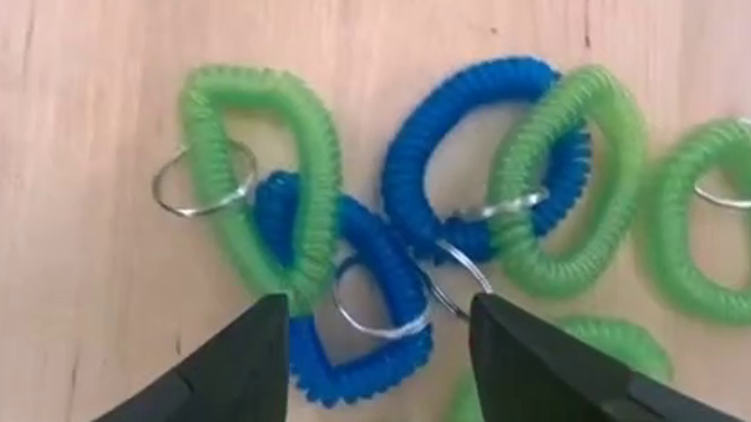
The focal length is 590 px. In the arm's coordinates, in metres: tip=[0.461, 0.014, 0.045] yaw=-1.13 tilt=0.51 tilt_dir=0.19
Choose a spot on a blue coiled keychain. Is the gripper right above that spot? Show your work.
Blue coiled keychain: pixel (348, 383)
Going straight down, the gripper lands at: (344, 329)
Error right in the picture: about 0.000 m
Error up in the picture: about -0.012 m
Picture right, in the arm's axes = (cos(yaw), sin(yaw)) = (cos(-1.13), sin(-1.13)) = (0.427, -0.904)
Picture up, in the arm's axes = (-sin(yaw), cos(yaw)) = (0.904, 0.427)
Move = error right * picture right + error up * picture up = 0.000 * (0.427, -0.904) + (-0.012) * (0.904, 0.427) = (-0.011, -0.005) m
New position = tip + move = (0.461, 0.014) + (-0.011, -0.005) = (0.450, 0.009) m
Length of the move = sqrt((-0.011)^2 + (-0.005)^2) = 0.012 m
Lined up (within 0.02 m)? 0.012 < 0.02, so yes
